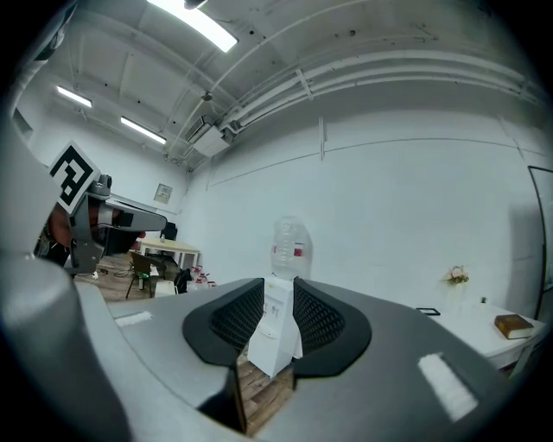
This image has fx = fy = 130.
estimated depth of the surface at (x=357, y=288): 796mm
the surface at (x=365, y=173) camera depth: 977mm
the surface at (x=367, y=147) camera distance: 1007mm
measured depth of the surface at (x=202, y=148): 2445mm
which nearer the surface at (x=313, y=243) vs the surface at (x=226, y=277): the surface at (x=313, y=243)
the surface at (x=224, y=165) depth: 2592mm
